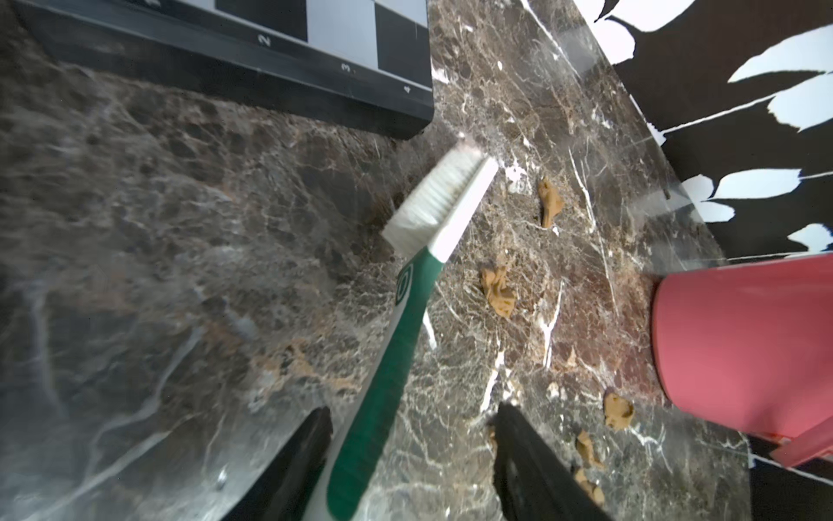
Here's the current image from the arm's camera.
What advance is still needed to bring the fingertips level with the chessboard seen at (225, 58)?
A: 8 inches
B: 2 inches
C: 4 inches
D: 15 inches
B
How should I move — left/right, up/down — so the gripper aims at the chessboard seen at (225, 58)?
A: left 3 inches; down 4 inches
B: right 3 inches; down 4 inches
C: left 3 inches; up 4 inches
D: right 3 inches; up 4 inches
C
